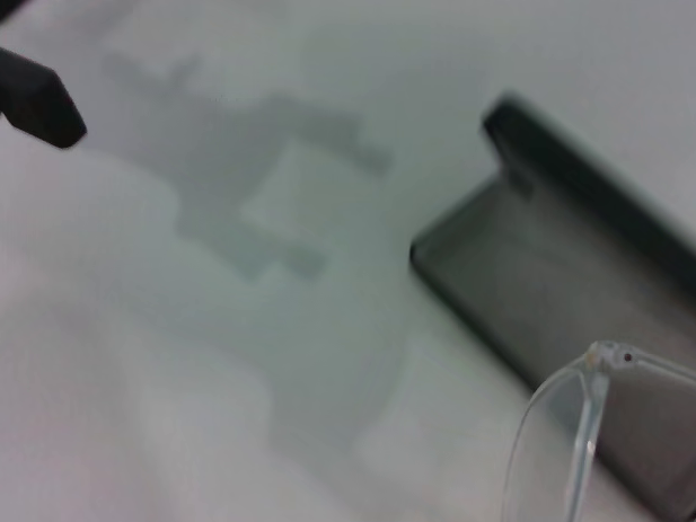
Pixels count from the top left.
Query: What's the distance from my viewpoint to the spot at pixel (34, 31), in centimetres? Answer in JSON.
Result: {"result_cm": 43.4}
Query: How much further from the camera does the spot at pixel (193, 70) appear to be than the spot at pixel (188, 339), in centimetres? Answer in JSON.
Result: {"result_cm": 8.4}
Query: What's the camera depth reading for the open case at pixel (553, 320), in centimetres? Answer in JSON.
Result: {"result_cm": 31.9}
